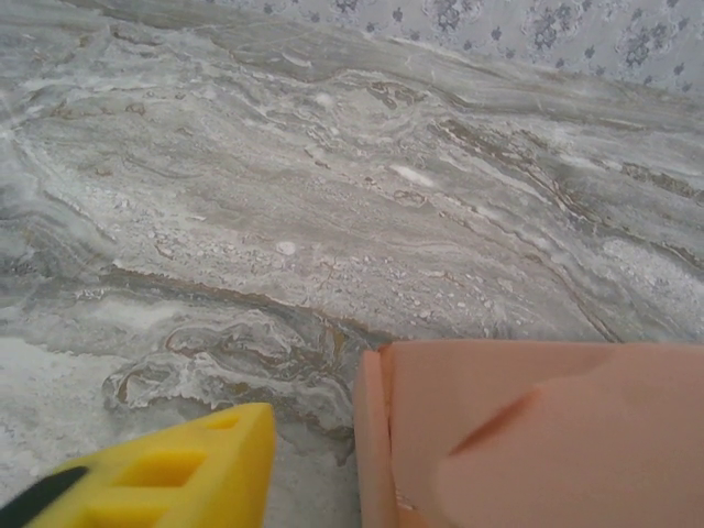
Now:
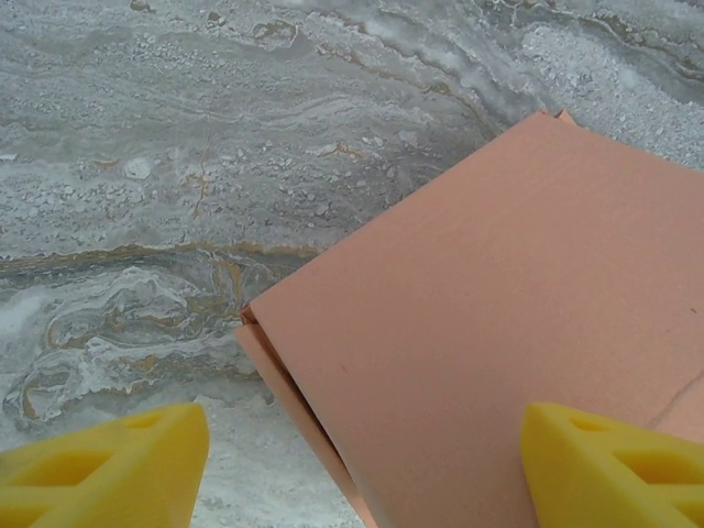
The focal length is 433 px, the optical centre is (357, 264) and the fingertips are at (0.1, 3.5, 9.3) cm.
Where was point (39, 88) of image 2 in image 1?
[238, 188]
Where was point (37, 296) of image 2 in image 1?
[174, 308]
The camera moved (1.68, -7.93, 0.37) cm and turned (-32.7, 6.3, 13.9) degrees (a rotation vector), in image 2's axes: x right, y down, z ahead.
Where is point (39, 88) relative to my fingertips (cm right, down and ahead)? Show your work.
Same point in image 1: (238, 188)
Lens distortion: small
With the camera's turn undone = (238, 188) rotated by (32.7, -6.3, -13.9) degrees = (79, -87)
Parallax in y = -87 - 88 = -175 px
Pixels from centre = -87 - 264 = -351 px
Depth = (focal length * move down - pixels from centre * move ahead) / parallax = (433 * (-7.93) - (-351) * 0.37) / (-175) = (-3433.69 - (-129.87)) / (-175) = -3303.82 / (-175) = 18.9 cm
Right of the camera ≈ -14.1 cm
Down from the camera ≈ -7.8 cm
Offset = (right, down, depth) - fingertips = (-14.1, -7.8, 18.9) - (0.1, 3.5, 9.3) = (-14.2, -11.3, 9.6) cm
Would closing now pinch that exact spot? no
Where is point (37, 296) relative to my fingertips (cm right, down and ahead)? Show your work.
Same point in image 1: (174, 308)
Lens distortion: small
With the camera's turn undone = (174, 308) rotated by (32.7, -6.3, -13.9) degrees = (82, 101)
Parallax in y = 101 - 296 = -195 px
Pixels from centre = 101 - 264 = -163 px
Depth = (focal length * move down - pixels from centre * move ahead) / parallax = (433 * (-7.93) - (-163) * 0.37) / (-195) = (-3433.69 - (-60.31)) / (-195) = -3373.38 / (-195) = 17.3 cm
Right of the camera = (x - centre x) * depth / focal length = (37 - 357) * 17.3 / 433 = -12.8 cm
Down from the camera = (y - centre y) * depth / focal length = (296 - 264) * 17.3 / 433 = 1.3 cm
Offset = (right, down, depth) - fingertips = (-12.8, 1.3, 17.3) - (0.1, 3.5, 9.3) = (-12.9, -2.2, 8.0) cm
Would closing now pinch that exact spot? no
